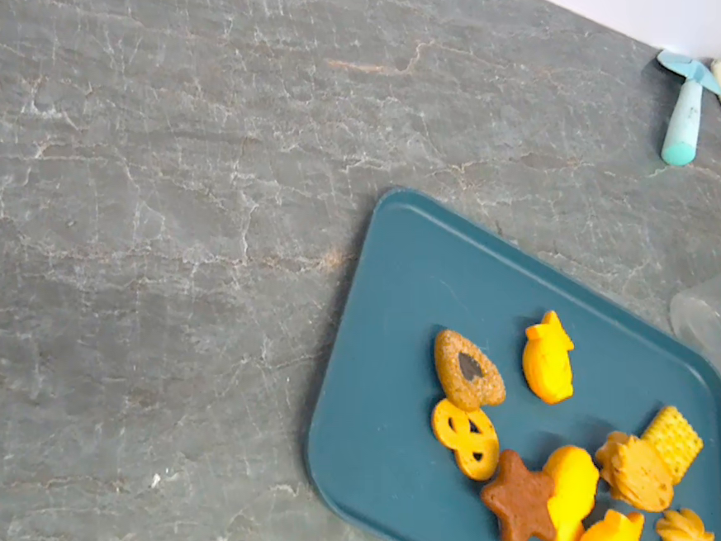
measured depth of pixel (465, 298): 16.1 inches
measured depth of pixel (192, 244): 12.8 inches
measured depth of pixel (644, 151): 23.5 inches
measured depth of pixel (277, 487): 11.6 inches
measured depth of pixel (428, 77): 19.5 inches
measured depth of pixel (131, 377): 11.0 inches
